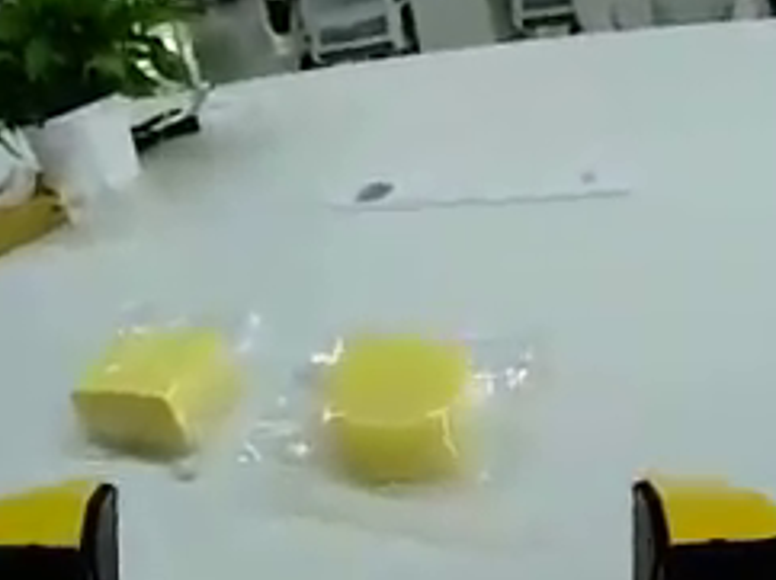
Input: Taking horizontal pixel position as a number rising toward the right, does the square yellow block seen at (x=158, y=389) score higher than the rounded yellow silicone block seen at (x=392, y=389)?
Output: No.
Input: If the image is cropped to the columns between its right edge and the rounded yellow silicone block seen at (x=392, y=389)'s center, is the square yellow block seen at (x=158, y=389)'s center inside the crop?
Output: No.
